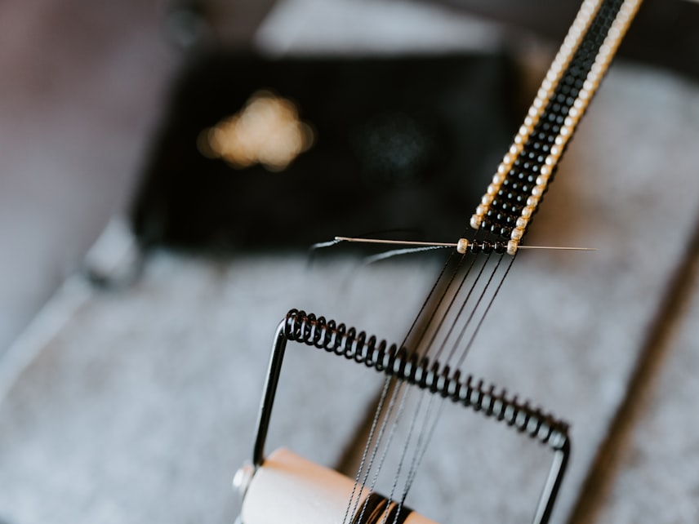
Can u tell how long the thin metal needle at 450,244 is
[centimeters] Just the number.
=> 5.5
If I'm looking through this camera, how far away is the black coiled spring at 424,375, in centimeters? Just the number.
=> 23.1
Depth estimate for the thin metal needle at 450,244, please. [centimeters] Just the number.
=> 23.7
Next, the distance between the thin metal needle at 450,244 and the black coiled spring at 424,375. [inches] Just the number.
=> 1.1
